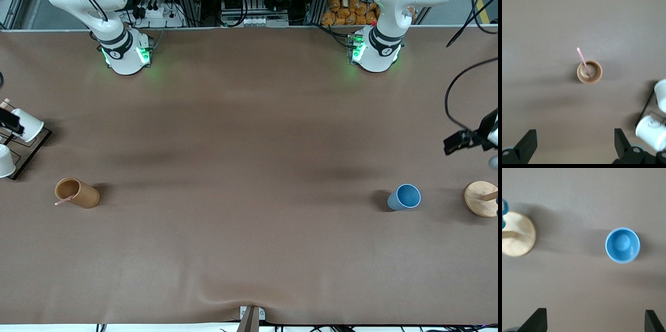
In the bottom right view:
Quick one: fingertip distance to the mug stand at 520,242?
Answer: Approximately 41.2 cm.
